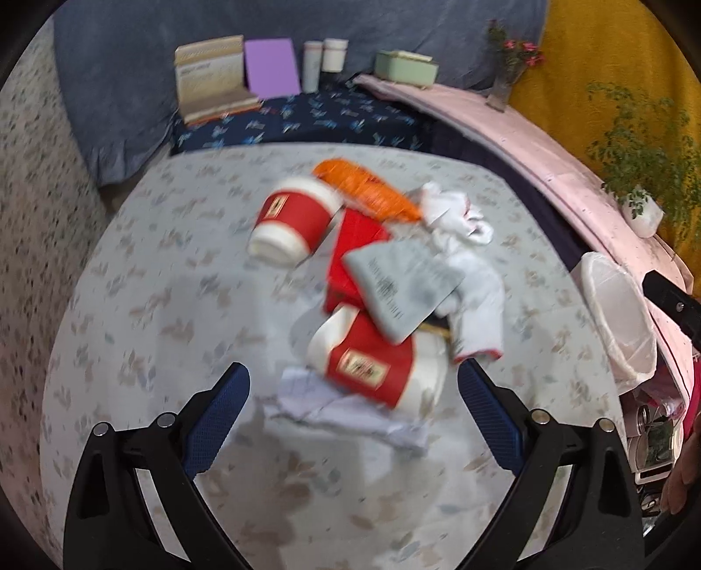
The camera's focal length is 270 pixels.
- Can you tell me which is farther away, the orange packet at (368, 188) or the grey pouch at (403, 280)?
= orange packet
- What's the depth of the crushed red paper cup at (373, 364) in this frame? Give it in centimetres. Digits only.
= 15.3
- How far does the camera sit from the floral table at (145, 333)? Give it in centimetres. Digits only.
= 18.7
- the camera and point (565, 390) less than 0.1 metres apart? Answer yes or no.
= No.
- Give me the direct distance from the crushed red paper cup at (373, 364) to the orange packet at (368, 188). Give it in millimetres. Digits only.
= 213
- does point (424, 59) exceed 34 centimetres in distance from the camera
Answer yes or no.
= Yes.
